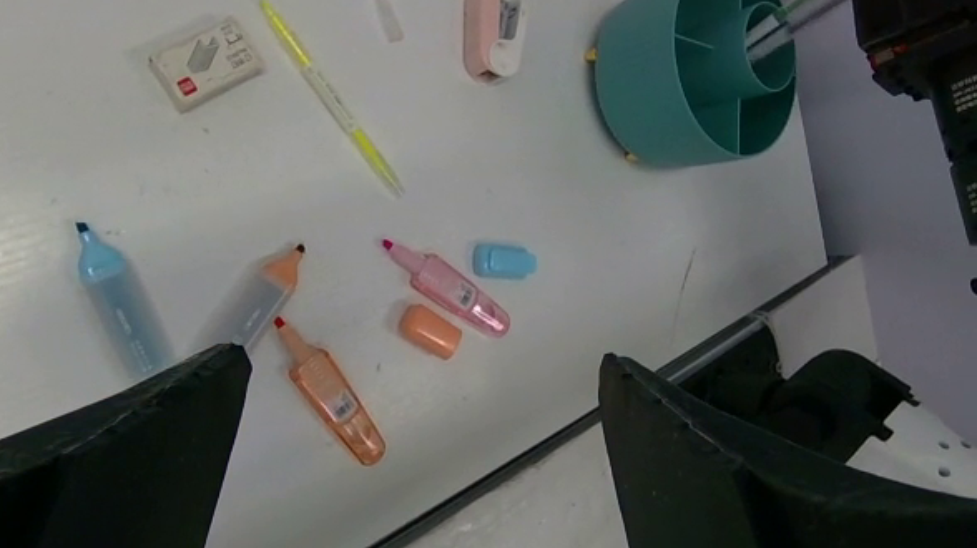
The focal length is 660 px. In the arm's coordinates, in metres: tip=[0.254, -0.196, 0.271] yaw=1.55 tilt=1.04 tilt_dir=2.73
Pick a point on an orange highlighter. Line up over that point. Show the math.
Orange highlighter: pixel (318, 376)
Going straight down, the gripper lands at: (189, 335)
Error right in the picture ≈ 0.074 m
Error up in the picture ≈ -0.024 m
Picture right, in the arm's axes = (cos(yaw), sin(yaw)) = (cos(1.55), sin(1.55)) = (0.021, 1.000)
Picture up, in the arm's axes = (-sin(yaw), cos(yaw)) = (-1.000, 0.021)
Move = error right × picture right + error up × picture up = 0.074 × (0.021, 1.000) + (-0.024) × (-1.000, 0.021) = (0.026, 0.073) m
Target = tip + move = (0.254, -0.196) + (0.026, 0.073) = (0.280, -0.123) m
Distance to move = √(0.026² + 0.073²) = 0.077 m
Lined up already (within 0.02 m)? 0.077 ≥ 0.02, so no
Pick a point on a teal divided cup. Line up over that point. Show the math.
Teal divided cup: pixel (668, 90)
Going straight down, the gripper lands at: (189, 335)
Error right in the picture ≈ 0.294 m
Error up in the picture ≈ 0.170 m
Picture right, in the arm's axes = (cos(yaw), sin(yaw)) = (cos(1.55), sin(1.55)) = (0.021, 1.000)
Picture up, in the arm's axes = (-sin(yaw), cos(yaw)) = (-1.000, 0.021)
Move = error right × picture right + error up × picture up = 0.294 × (0.021, 1.000) + 0.170 × (-1.000, 0.021) = (-0.164, 0.298) m
Target = tip + move = (0.254, -0.196) + (-0.164, 0.298) = (0.090, 0.102) m
Distance to move = √((-0.164)² + 0.298²) = 0.340 m
Lined up already (within 0.02 m)? 0.340 ≥ 0.02, so no
